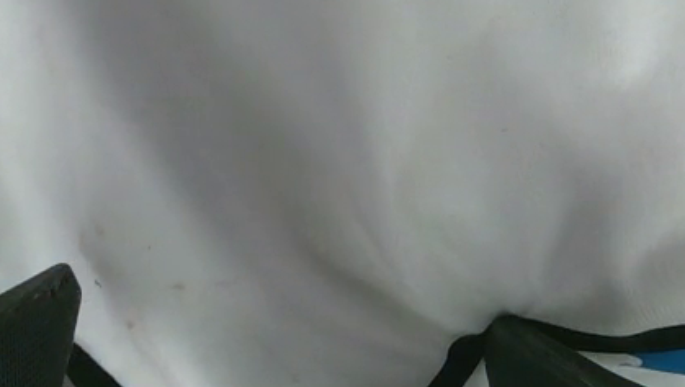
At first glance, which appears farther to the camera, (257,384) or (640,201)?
(257,384)

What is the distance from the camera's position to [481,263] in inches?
5.32

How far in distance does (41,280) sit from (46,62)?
43 millimetres

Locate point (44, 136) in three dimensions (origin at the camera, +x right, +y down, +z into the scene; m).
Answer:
(-0.062, -0.012, 0.142)

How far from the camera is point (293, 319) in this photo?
14.5cm

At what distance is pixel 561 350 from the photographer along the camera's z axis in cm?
12.3

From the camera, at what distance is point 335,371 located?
0.148 metres

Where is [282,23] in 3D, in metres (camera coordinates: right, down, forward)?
(-0.011, -0.031, 0.130)

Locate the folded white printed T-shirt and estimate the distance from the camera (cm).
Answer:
[365, 82], 12.9 cm

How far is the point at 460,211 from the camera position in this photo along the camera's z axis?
13.2 centimetres

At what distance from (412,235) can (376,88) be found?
2.9 centimetres

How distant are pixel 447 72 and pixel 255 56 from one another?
36 mm

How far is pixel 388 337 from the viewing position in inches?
5.68

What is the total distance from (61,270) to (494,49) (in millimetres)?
93

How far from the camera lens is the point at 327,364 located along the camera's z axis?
148 mm

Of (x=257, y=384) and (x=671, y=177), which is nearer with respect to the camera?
(x=671, y=177)

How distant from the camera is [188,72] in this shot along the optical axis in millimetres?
137
